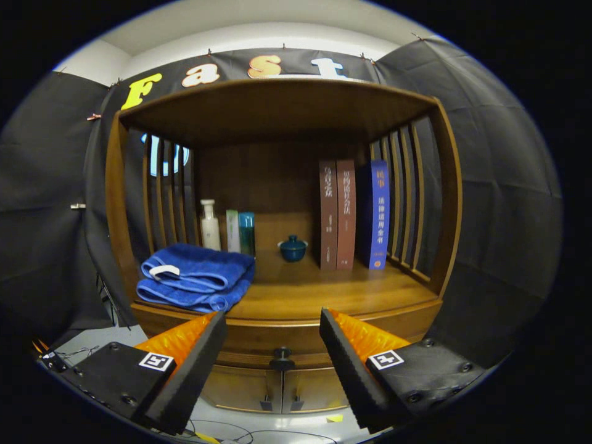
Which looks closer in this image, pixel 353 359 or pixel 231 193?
pixel 353 359

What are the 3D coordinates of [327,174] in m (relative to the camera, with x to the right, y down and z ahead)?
(0.067, -0.115, 0.411)

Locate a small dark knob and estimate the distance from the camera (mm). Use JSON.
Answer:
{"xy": [281, 354], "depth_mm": 225}

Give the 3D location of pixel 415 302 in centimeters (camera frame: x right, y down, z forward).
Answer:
(19.6, 14.2, 25.8)

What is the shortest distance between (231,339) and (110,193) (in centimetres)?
31.4

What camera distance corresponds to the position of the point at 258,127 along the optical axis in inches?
16.28

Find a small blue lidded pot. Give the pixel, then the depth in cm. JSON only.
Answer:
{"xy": [293, 248], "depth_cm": 46.6}

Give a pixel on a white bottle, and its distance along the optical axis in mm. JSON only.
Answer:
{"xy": [210, 225], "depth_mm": 462}

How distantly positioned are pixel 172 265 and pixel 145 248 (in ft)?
2.787

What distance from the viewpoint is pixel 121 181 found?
228mm

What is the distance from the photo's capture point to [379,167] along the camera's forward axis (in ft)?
1.294

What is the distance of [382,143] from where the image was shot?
477 mm

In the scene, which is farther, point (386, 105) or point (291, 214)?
point (291, 214)

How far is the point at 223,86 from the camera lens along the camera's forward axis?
0.663 feet

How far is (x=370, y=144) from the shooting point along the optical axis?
552 millimetres

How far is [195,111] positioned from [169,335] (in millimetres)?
364

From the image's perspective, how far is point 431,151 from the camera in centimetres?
78.6

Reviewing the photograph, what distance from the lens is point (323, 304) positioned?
0.940 feet

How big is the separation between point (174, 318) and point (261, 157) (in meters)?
0.516
